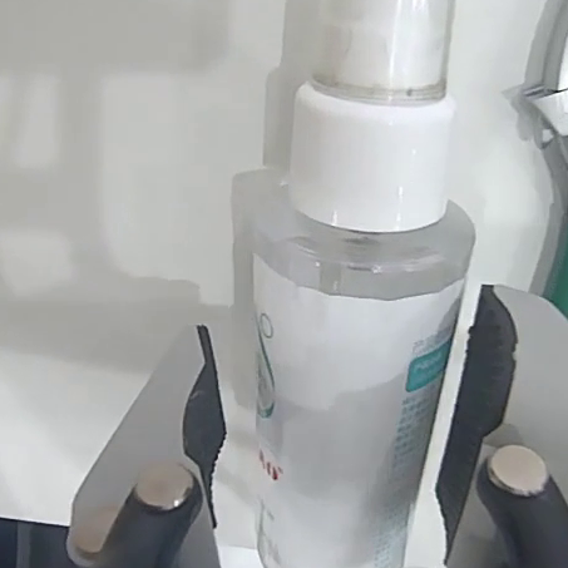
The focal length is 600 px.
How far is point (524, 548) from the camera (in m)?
0.075
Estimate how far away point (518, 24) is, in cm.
10.3
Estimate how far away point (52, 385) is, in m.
0.162
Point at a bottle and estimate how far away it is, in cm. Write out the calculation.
Pixel: (360, 246)
Edges: (253, 238), (473, 235)
Apparent size = √((473 − 253)² + (238 − 235)²) = 220 px
Physical size ≈ 3.8 cm
Depth = focal length × physical size / apparent size = 600 × 3.8 / 220 = 10.4 cm
